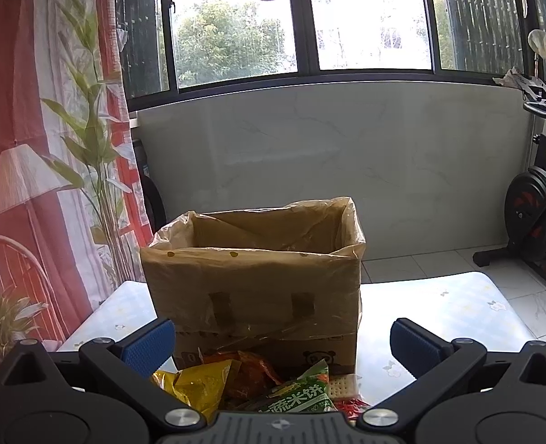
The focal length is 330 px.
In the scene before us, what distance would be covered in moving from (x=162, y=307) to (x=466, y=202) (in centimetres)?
182.9

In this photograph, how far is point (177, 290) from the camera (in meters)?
0.451

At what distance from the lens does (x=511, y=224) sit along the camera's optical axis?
155.0 centimetres

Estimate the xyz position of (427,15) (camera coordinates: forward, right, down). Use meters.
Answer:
(1.508, 0.866, -1.189)

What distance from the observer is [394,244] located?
6.067 ft

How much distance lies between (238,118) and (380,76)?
0.795m

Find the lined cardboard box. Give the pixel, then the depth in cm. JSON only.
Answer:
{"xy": [256, 283], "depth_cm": 41.9}

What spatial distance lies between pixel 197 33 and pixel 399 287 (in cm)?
163.4

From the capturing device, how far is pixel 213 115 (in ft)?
5.345

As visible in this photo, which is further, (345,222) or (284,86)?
(284,86)

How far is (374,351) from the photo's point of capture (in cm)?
51.3

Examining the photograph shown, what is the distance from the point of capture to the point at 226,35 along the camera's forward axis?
1.612 metres

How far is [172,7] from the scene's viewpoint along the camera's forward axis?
5.031 ft

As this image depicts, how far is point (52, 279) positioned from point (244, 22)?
156.0cm

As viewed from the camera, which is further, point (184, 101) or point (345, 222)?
point (184, 101)

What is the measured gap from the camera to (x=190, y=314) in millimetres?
463

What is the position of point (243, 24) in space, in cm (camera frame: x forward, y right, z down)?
(158.8, -16.2, -106.0)
